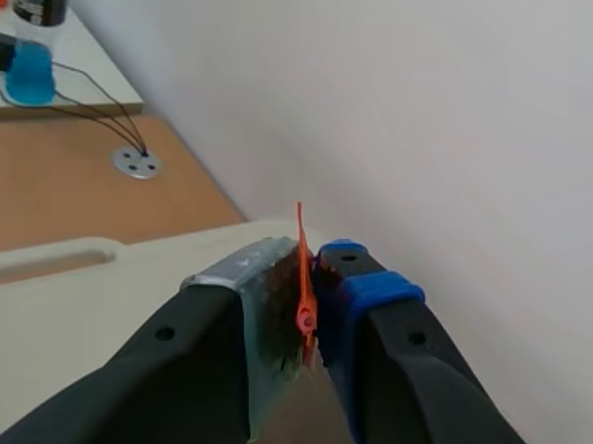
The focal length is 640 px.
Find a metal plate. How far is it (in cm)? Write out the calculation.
Pixel: (130, 162)
Edge pixels: (112, 157), (160, 169)
Apparent span = sqrt((160 - 112)^2 + (169 - 157)^2) = 49 px
True span: about 7.2 cm
Distance = focal length * true span / apparent span = 640 * 7.2 / 49 = 94.0 cm
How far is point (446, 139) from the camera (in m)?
0.703
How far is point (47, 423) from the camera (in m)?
0.068
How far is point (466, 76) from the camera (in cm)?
66.8
